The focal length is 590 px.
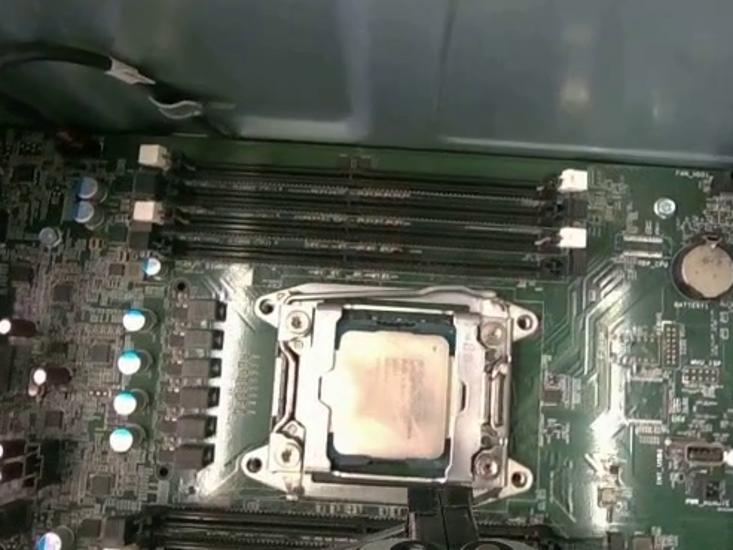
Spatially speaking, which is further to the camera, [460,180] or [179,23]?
[460,180]

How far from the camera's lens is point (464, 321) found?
20.7 cm

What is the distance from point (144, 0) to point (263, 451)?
0.471 ft

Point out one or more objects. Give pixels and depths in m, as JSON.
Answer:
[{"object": "cpu cover", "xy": [489, 385], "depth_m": 0.204}]

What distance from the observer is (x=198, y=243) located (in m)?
0.217

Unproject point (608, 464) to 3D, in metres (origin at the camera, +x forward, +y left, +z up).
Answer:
(0.204, -0.087, -0.068)

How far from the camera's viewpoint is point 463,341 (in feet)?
0.674

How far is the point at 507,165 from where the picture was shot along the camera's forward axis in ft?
0.716

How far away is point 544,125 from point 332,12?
0.087m

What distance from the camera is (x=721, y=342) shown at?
0.209 m

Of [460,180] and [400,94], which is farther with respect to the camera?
[460,180]

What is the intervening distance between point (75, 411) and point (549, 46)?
19.6 centimetres

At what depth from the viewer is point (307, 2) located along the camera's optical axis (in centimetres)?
14.2

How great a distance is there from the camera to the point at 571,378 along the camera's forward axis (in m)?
0.209

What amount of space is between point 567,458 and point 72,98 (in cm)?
21.0

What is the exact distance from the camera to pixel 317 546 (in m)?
0.203

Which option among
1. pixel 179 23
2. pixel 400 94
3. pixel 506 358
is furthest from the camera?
pixel 506 358

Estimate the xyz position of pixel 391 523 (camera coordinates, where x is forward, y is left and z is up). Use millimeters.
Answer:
(202, -9, -86)
